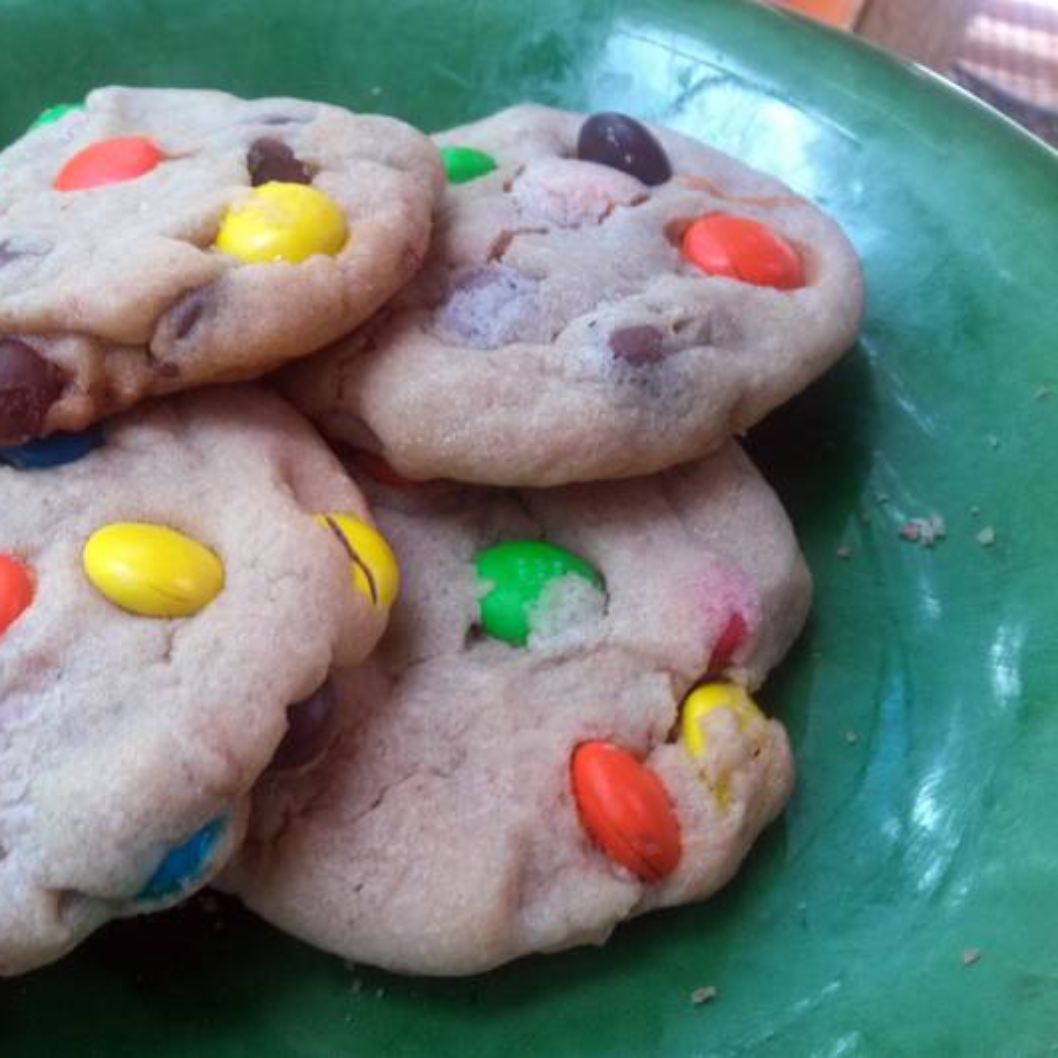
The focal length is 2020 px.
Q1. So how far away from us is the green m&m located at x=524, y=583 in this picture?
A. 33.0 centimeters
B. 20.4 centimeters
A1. B.

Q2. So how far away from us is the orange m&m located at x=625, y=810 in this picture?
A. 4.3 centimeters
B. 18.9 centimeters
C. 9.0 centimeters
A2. B.

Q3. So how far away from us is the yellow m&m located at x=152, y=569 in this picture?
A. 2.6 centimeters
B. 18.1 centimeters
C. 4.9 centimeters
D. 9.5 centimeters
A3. B.

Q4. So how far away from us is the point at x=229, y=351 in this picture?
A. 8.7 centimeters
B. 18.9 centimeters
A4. B.

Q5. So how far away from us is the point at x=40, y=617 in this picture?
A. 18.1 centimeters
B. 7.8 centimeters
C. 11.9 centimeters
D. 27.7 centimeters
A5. A.

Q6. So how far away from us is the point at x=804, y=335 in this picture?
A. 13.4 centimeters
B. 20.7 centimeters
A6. B.

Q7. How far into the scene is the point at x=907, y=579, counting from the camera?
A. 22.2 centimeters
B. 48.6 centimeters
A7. A.

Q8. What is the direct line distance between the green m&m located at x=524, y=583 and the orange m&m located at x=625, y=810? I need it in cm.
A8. 2.7 centimeters

